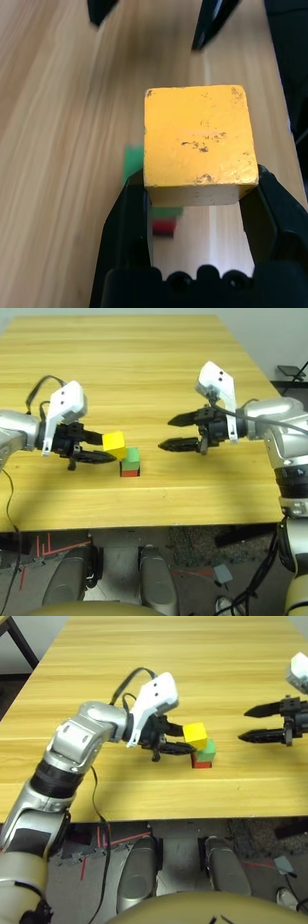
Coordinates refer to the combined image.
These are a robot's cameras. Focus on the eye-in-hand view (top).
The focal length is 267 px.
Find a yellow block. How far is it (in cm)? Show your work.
Position in the image: (198, 144)
Endpoints: (143, 148), (254, 143)
Size in the image = sqrt((254 - 143)^2 + (148 - 143)^2) = 111 px
Real size ≈ 4.1 cm
Distance = focal length * real size / size in the image = 267 * 4.1 / 111 = 9.9 cm
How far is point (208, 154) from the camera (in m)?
0.097
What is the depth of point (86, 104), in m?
0.293
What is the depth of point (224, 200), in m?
0.114
